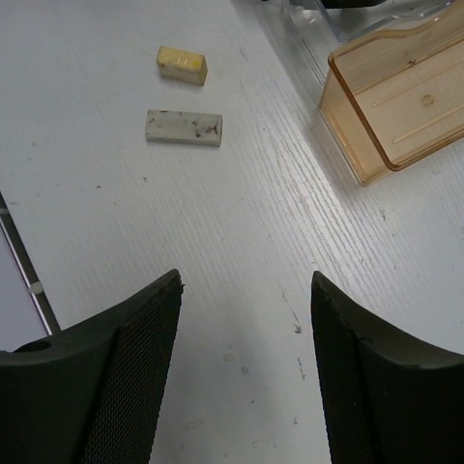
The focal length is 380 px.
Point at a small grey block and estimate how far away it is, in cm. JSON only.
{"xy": [165, 126], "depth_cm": 27.1}
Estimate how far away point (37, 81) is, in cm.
28.5
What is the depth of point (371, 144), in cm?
21.8
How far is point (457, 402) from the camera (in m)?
0.046
